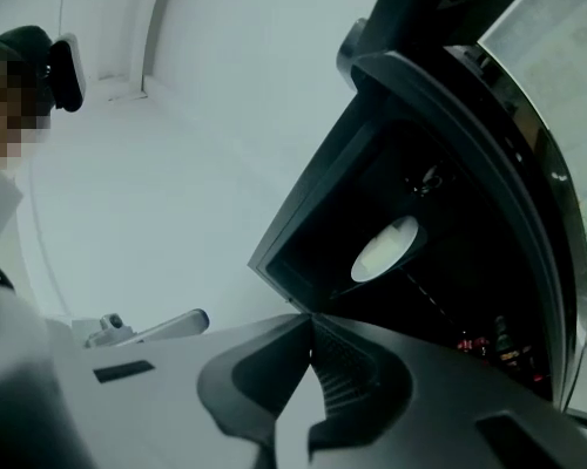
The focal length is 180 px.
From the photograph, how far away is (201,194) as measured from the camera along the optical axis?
81.2 cm

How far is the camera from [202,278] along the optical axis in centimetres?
62.8

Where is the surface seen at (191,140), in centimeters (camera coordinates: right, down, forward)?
(-64.1, -57.4, 95.9)

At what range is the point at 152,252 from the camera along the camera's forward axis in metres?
0.587

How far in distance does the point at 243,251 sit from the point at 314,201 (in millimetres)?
623

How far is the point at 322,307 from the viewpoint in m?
0.341

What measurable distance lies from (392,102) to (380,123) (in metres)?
0.019

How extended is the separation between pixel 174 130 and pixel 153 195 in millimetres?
558

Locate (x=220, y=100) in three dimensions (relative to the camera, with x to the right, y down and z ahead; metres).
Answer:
(-0.394, -0.680, 0.755)

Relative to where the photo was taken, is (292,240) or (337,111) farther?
(337,111)

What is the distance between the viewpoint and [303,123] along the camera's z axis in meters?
0.614

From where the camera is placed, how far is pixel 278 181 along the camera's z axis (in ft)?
2.722

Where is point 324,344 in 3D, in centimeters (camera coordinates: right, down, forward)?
(1.7, 6.4, 9.3)

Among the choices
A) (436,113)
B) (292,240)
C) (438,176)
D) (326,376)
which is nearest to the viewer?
(436,113)

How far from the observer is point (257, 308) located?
0.656 meters

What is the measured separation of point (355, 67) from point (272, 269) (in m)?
0.323

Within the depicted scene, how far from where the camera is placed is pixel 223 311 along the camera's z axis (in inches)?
23.66

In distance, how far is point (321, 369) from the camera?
96mm

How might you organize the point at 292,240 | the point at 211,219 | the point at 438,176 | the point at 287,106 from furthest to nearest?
the point at 211,219
the point at 287,106
the point at 292,240
the point at 438,176

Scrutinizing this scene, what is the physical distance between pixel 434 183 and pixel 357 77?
132mm

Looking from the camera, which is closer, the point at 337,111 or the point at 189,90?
the point at 337,111

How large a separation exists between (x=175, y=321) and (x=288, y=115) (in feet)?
2.428
